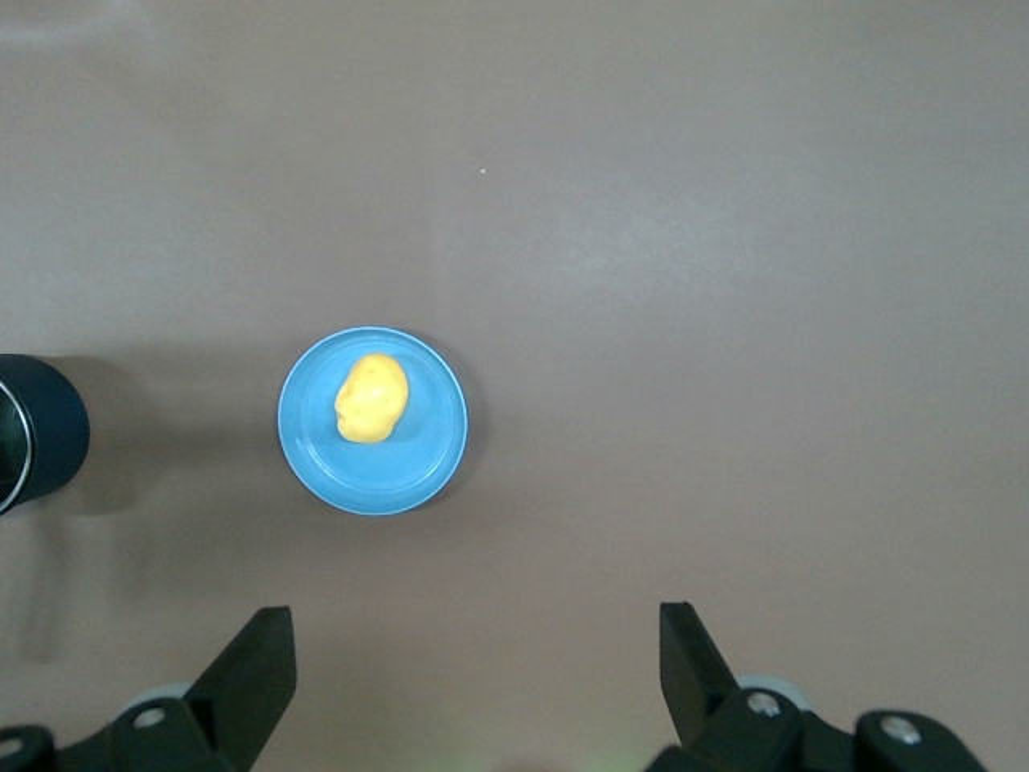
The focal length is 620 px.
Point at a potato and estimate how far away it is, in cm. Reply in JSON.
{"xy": [372, 401], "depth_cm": 60.4}
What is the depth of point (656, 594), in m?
0.690
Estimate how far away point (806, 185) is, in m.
0.636
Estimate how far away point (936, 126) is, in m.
0.627
